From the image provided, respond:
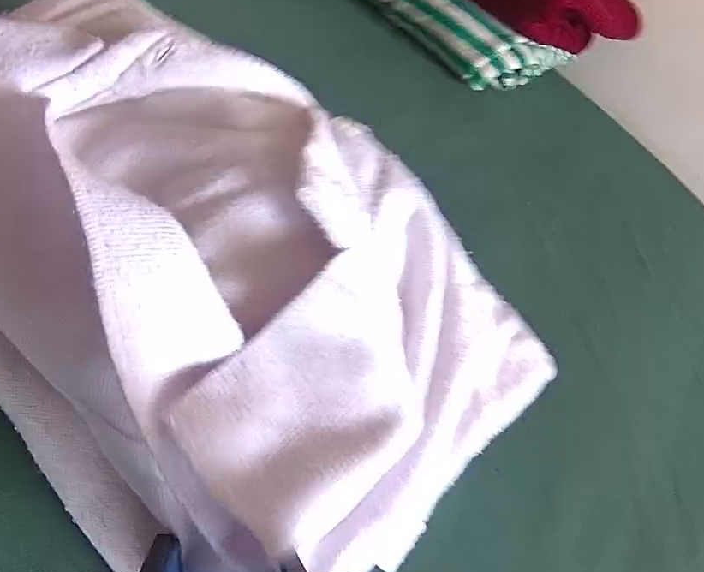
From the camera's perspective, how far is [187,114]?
195 mm

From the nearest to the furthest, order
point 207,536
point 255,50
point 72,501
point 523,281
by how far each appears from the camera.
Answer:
point 207,536, point 72,501, point 523,281, point 255,50

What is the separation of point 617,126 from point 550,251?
30.5 centimetres

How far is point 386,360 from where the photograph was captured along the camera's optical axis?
14.7 centimetres

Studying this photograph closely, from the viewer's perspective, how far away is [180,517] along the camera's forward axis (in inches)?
4.67

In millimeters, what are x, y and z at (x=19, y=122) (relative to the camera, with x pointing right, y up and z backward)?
(-86, 47, -150)

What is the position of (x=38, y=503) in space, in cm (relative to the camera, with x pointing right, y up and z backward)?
(-8.6, -5.9, -15.2)

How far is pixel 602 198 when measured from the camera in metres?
0.443

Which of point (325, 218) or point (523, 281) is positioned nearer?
point (325, 218)

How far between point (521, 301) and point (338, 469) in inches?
8.09

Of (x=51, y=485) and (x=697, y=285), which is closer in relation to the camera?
(x=51, y=485)

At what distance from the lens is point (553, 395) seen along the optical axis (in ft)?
0.907

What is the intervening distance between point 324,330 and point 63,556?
93mm

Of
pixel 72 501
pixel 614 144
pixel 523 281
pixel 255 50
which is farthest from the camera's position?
pixel 614 144

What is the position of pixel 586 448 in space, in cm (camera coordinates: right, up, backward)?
(10.7, -6.7, -26.4)

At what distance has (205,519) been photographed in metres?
0.114

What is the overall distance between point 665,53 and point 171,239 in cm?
58.4

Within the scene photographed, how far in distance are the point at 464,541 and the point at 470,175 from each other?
0.228 metres

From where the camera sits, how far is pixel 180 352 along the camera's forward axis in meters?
0.124

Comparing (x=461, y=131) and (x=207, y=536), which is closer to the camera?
(x=207, y=536)

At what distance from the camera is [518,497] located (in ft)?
0.753

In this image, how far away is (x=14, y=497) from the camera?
15.0 centimetres

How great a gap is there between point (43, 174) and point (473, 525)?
17.8cm
